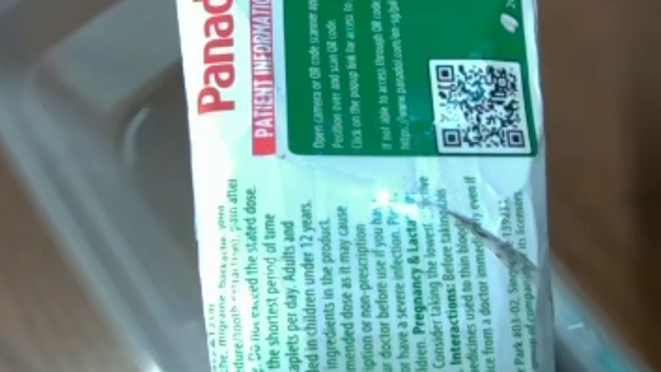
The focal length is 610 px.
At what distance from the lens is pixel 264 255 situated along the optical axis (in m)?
0.073

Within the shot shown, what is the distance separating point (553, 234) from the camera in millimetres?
297

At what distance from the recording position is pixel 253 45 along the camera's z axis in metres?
0.078

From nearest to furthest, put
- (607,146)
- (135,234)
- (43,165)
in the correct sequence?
(43,165) < (607,146) < (135,234)

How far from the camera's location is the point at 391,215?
0.074 metres

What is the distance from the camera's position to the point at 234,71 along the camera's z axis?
77 mm

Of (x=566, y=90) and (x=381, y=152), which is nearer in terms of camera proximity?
(x=381, y=152)

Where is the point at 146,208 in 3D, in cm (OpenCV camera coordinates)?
(-9.7, 1.2, 33.8)

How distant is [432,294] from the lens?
7.3 centimetres

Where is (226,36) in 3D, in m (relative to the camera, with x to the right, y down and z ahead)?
(-0.013, -0.019, 0.078)

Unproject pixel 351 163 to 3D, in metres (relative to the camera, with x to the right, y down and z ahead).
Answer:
(0.003, -0.003, 0.075)

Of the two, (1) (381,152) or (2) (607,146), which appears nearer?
(1) (381,152)

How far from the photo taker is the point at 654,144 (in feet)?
0.988

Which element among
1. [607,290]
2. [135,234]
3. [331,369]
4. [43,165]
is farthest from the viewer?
[135,234]

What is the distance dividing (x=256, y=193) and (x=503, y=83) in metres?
0.035

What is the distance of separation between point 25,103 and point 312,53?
247 millimetres

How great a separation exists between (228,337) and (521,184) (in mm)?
41

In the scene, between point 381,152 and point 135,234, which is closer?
point 381,152

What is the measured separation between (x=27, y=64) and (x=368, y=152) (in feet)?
0.842

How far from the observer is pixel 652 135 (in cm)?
30.3

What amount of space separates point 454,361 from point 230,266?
29 millimetres

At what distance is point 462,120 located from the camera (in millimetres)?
76

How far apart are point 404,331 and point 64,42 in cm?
26.8
